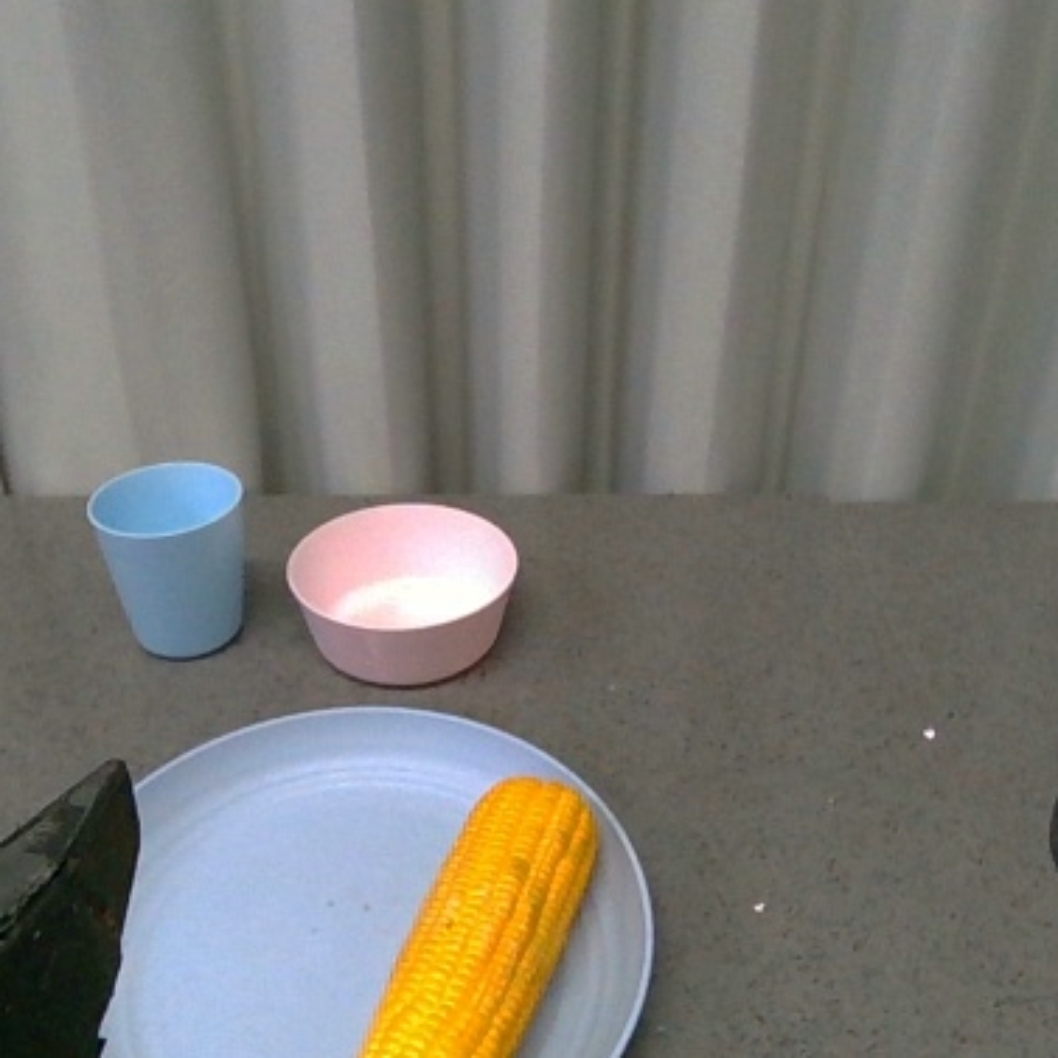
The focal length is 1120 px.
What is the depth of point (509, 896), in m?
0.382
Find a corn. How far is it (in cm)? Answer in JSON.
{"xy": [489, 933], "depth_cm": 36.9}
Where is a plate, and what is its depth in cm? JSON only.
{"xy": [301, 832], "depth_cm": 46.7}
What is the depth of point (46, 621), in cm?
61.5
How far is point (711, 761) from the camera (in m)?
0.511
